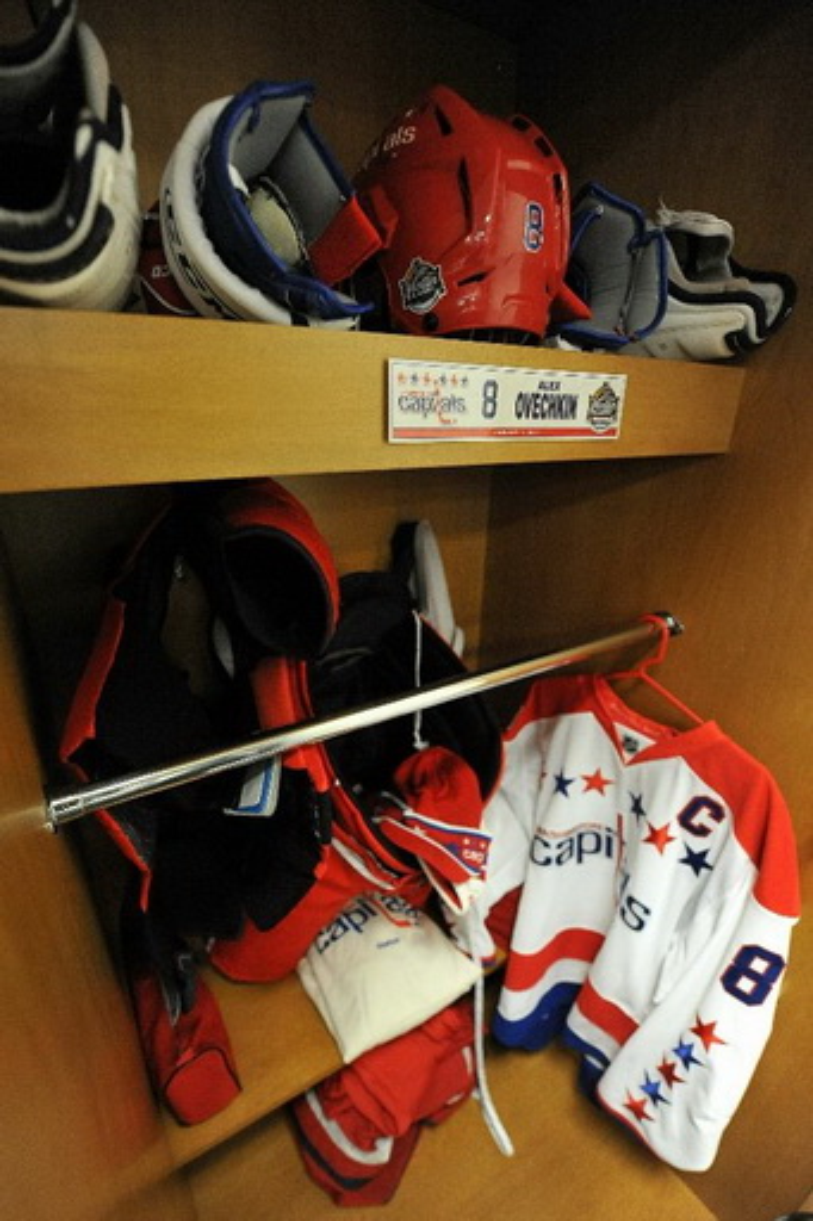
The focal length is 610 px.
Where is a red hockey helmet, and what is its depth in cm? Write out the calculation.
Pixel: (468, 220)
Opposite edges: (430, 91), (501, 339)
Size in pixels = sqrt((501 - 430)**2 + (339 - 91)**2) = 258 px
Real size ~ 25.9 cm
Depth = focal length * real size / size in pixels = 610 * 25.9 / 258 = 61.2 cm
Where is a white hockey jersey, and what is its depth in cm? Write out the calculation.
Pixel: (642, 909)
Opposite edges: (594, 676), (694, 1167)
Size in pixels = sqrt((694 - 594)**2 + (1167 - 676)**2) = 501 px
Real size ~ 75.2 cm
Depth = focal length * real size / size in pixels = 610 * 75.2 / 501 = 91.6 cm
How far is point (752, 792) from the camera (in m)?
0.80
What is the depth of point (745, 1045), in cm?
80.4
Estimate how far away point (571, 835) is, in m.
0.99
